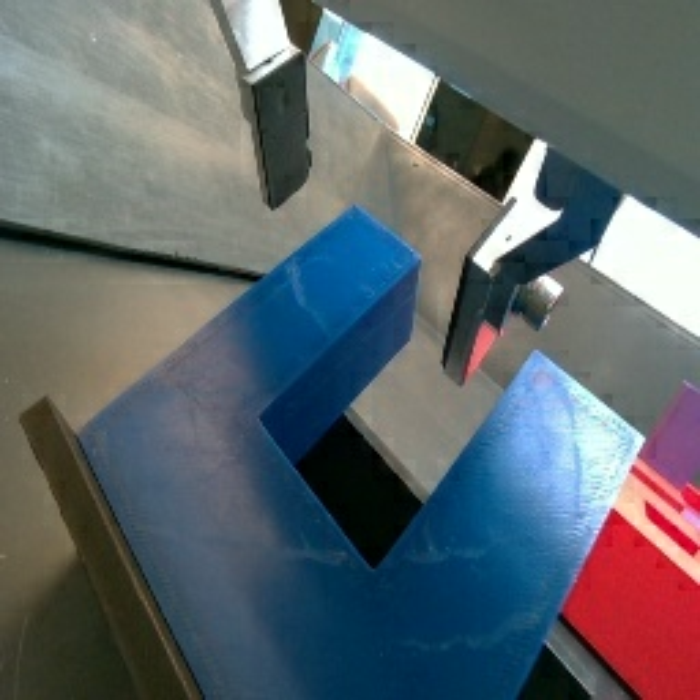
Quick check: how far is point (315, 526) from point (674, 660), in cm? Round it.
20 centimetres

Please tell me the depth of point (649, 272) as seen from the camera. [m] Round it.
1.22 metres

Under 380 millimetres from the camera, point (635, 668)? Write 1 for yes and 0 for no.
1

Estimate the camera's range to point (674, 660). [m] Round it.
0.19 metres

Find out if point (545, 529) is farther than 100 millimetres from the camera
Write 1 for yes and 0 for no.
1

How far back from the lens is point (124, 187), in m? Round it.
0.26 metres

